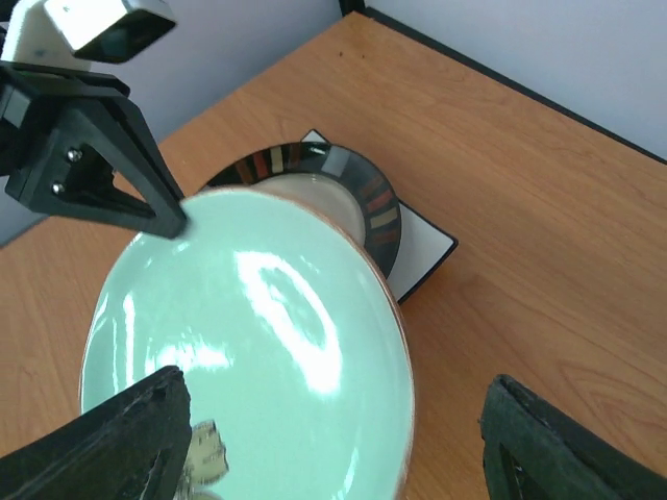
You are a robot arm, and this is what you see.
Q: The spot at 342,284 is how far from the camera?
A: 18.5 cm
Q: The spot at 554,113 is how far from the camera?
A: 40.4 cm
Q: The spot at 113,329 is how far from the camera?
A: 23.4 cm
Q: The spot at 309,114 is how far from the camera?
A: 50.0 cm
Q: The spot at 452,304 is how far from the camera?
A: 33.2 cm
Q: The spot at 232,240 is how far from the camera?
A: 21.9 cm
